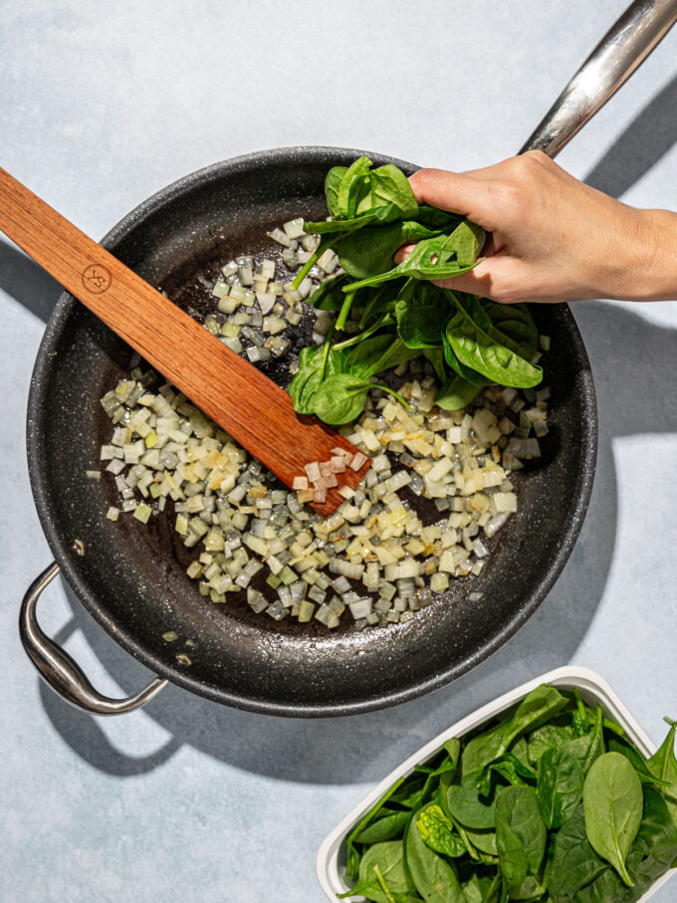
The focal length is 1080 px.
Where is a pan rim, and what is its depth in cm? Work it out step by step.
Location: (185, 675)
Edges: (46, 329), (520, 627)
Span in pixels = √((520 − 46)² + (627 − 329)²) = 560 px
Physical span ≈ 30.2 cm
Depth = focal length × physical span ÷ span in pixels = 1080 × 30.2 ÷ 560 = 58.2 cm
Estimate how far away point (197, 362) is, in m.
0.597
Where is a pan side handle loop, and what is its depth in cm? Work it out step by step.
Location: (65, 665)
Edges: (21, 603), (118, 713)
Span in pixels = √((118 − 21)² + (713 − 603)²) = 147 px
Physical span ≈ 7.9 cm
Depth = focal length × physical span ÷ span in pixels = 1080 × 7.9 ÷ 147 = 58.0 cm
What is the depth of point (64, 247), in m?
0.583
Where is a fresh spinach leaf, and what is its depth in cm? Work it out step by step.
Location: (612, 809)
Edges: (610, 753), (625, 883)
Span in pixels = √((625 − 610)² + (883 − 753)²) = 131 px
Physical span ≈ 6.7 cm
Depth = focal length × physical span ÷ span in pixels = 1080 × 6.7 ÷ 131 = 55.2 cm
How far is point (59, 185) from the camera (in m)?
0.636
